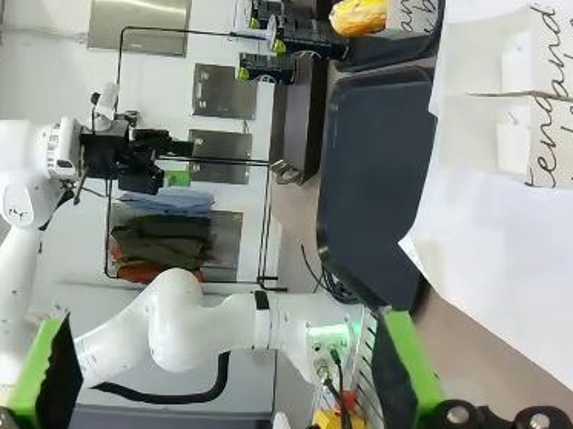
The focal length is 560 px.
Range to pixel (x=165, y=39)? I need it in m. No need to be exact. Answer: Approx. 3.4 m.
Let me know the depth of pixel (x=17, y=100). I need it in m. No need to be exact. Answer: Approx. 3.4 m.
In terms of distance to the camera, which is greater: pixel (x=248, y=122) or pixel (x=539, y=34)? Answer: Pixel (x=248, y=122).
